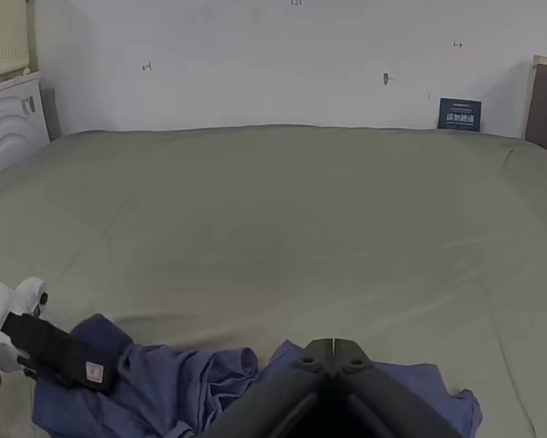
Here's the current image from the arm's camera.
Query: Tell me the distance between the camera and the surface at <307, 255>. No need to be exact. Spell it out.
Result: four hundred fifty-two millimetres
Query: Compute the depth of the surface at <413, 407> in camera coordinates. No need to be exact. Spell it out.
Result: sixty-three millimetres
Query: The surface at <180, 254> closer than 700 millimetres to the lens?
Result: yep
